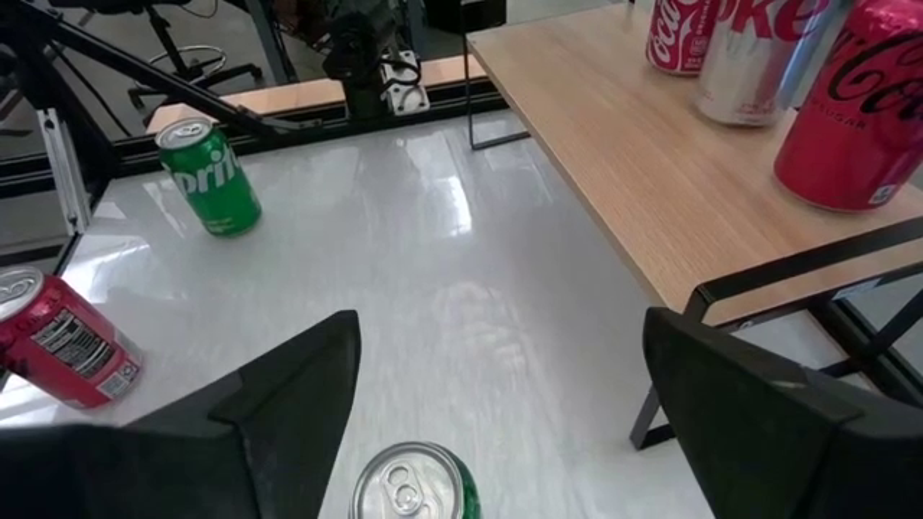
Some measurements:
Give the horizontal offset in the image from the fingertips to the silver can near (767,35). Report lengths in m. A rough figure will do. Answer in a sentence. -> For the fingers to line up with the silver can near (767,35), the hand should shift 0.19 meters right.
Is the red can near (65,351) positioned to the left or right of the gripper in this frame? Answer in a sentence. -> Compared with the jaws, the red can near (65,351) is off to the left.
How distant is the red-sided can near (681,23) from the gripper fingertips in m? A rough figure will do. Answer in a sentence. -> From the end effector fingertips to the red-sided can near (681,23) it is 0.39 meters.
Seen from my wrist camera, is the red can near (65,351) above or below my line, and how far in m? A rough figure will do. Answer in a sentence. -> Aligning the fingers with the red can near (65,351), as seen in the wrist camera, takes a vertical move of 0.13 meters down.
What is the remaining forward travel for the fingers to reach the red can near (65,351) in m? A rough figure will do. Answer in a sentence. -> In the gripper's forward direction, the gap from the tips to the red can near (65,351) measures 0.21 meters.
How far does the arm still need to advance before the fingertips are even with the silver can near (767,35) in m? A rough figure will do. Answer in a sentence. -> The axial distance from the jaws to the silver can near (767,35) is 0.24 meters.
